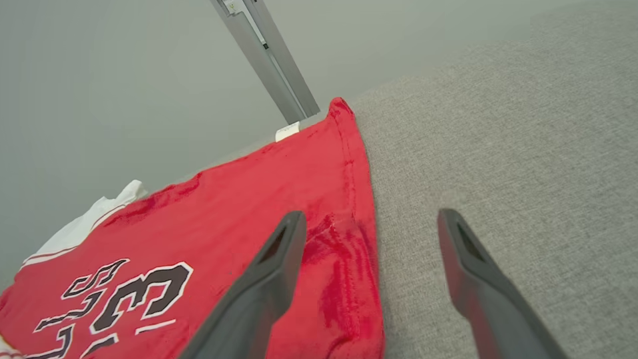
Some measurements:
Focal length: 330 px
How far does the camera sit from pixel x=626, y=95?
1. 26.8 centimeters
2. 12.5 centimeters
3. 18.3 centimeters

3

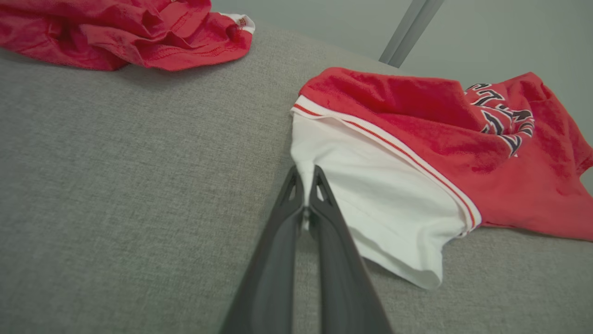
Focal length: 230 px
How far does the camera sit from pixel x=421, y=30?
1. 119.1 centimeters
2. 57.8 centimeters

2

